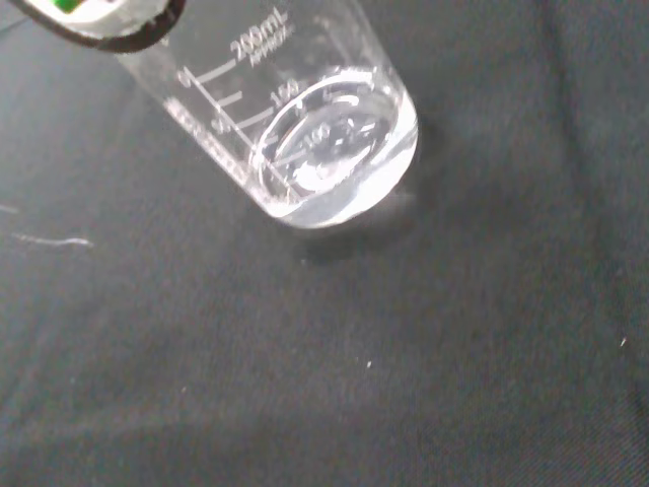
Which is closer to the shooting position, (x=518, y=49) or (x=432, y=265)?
(x=432, y=265)

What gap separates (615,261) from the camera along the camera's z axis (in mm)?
156

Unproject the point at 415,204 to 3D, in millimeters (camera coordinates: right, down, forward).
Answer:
(28, -13, 198)

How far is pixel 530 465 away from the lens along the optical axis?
0.14m

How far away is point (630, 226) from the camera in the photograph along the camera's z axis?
159mm

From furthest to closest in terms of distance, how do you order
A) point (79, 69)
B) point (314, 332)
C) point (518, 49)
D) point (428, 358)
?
point (79, 69)
point (518, 49)
point (314, 332)
point (428, 358)

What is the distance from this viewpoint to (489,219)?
0.18m

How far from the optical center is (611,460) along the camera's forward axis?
13.3cm

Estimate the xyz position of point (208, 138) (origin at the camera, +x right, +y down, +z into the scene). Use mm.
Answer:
(-36, -32, 188)

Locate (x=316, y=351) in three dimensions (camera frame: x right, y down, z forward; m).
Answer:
(-0.003, 0.032, 0.186)

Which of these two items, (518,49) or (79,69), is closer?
(518,49)

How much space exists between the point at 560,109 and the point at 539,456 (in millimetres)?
105

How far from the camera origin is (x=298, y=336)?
19.2 cm

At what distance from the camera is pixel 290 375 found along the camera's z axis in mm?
186

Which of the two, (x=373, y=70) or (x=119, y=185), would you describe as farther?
(x=119, y=185)

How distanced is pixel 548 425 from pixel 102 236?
0.679 ft

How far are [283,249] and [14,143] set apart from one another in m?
0.25

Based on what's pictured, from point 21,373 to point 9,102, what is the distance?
0.24 m

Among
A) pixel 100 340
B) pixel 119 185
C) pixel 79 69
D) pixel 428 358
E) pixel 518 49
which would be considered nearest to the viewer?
pixel 428 358

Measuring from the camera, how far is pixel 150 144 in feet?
0.99

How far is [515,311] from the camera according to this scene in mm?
161

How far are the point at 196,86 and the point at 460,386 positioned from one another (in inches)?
4.24

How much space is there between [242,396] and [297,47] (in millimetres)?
104
